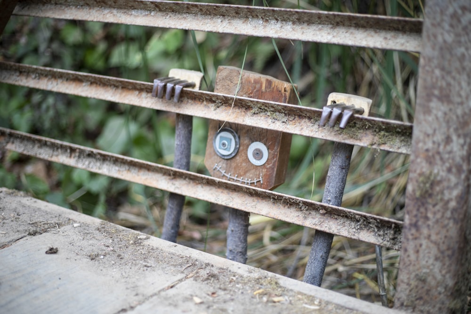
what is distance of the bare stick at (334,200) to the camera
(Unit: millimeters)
668 mm

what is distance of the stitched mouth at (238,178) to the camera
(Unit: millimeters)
724 mm

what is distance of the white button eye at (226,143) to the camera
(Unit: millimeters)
723 mm

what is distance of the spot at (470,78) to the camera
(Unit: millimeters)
559 mm

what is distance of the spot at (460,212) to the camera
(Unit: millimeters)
572 mm

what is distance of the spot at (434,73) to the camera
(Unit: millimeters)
567 mm

